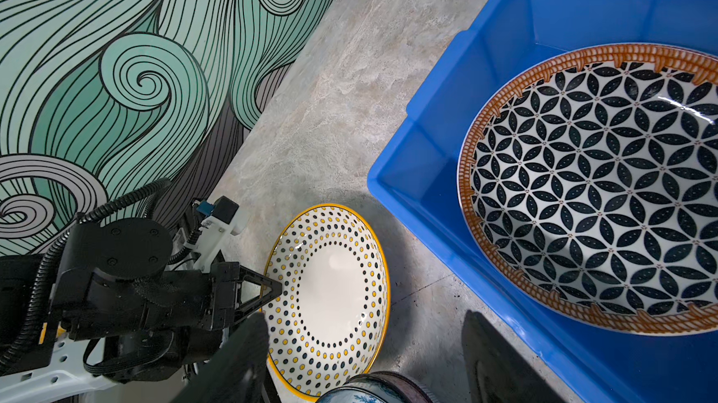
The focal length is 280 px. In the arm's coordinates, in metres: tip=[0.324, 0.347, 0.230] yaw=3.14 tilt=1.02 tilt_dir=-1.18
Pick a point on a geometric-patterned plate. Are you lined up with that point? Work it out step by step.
Geometric-patterned plate: at (603, 174)
Spot straight below the gripper: (484, 314)
Offset right in the picture ~ 0.116 m
Offset up in the picture ~ 0.098 m
Picture right, in the arm's axes = (cos(yaw), sin(yaw)) = (cos(3.14), sin(3.14)) = (-1.000, 0.002)
Picture up, in the arm's axes = (-sin(yaw), cos(yaw)) = (-0.002, -1.000)
Move = offset right * picture right + offset up * picture up = 0.116 * (-1.000, 0.002) + 0.098 * (-0.002, -1.000) = (-0.116, -0.098) m
Goal = tip + move = (0.324, 0.347) + (-0.116, -0.098) = (0.208, 0.249) m
Distance to move = sqrt((-0.116)**2 + (-0.098)**2) = 0.152 m
Lined up (within 0.02 m)? 0.152 >= 0.02, so no
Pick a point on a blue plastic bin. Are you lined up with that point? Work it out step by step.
Blue plastic bin: at (564, 4)
Spot straight below the gripper: (484, 314)
Offset right in the picture ~ 0.125 m
Offset up in the picture ~ 0.233 m
Picture right, in the arm's axes = (cos(yaw), sin(yaw)) = (cos(3.14), sin(3.14)) = (-1.000, 0.002)
Picture up, in the arm's axes = (-sin(yaw), cos(yaw)) = (-0.002, -1.000)
Move = offset right * picture right + offset up * picture up = 0.125 * (-1.000, 0.002) + 0.233 * (-0.002, -1.000) = (-0.125, -0.233) m
Goal = tip + move = (0.324, 0.347) + (-0.125, -0.233) = (0.199, 0.114) m
Distance to move = sqrt((-0.125)**2 + (-0.233)**2) = 0.264 m
Lined up (within 0.02 m)? 0.264 >= 0.02, so no
